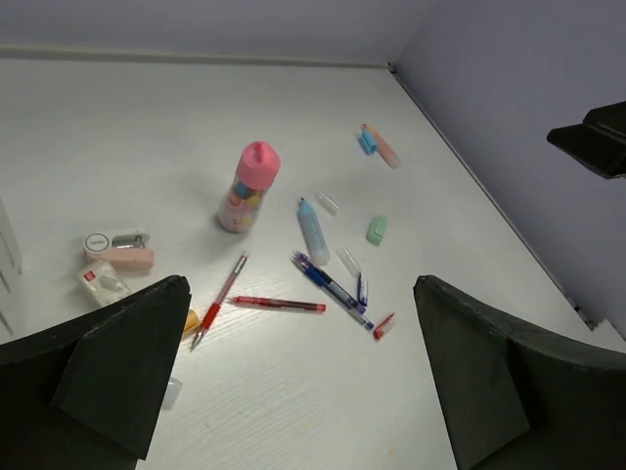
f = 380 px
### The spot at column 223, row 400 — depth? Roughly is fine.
15 inches

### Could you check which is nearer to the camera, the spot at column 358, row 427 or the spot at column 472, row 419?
the spot at column 472, row 419

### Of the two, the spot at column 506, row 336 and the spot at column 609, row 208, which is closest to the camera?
the spot at column 506, row 336

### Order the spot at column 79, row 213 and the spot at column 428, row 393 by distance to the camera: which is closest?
the spot at column 79, row 213

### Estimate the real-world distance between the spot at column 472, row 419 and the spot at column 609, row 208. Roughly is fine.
30 inches

